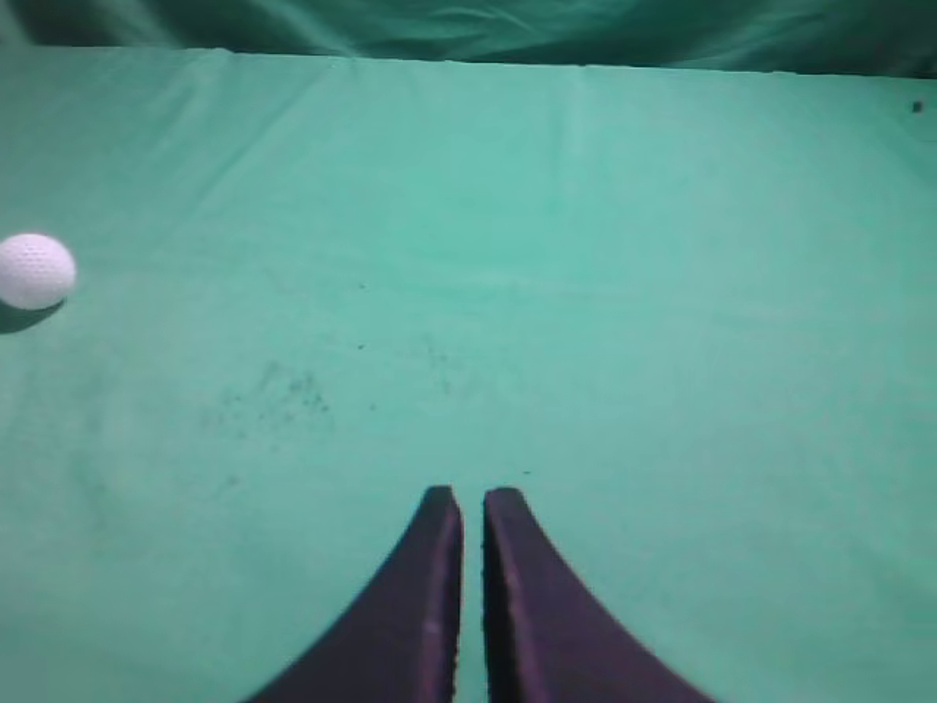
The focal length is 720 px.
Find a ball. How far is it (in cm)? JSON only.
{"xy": [37, 264], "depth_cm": 37.3}
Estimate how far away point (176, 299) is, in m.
0.40
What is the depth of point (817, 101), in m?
0.57
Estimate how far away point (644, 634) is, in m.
0.24
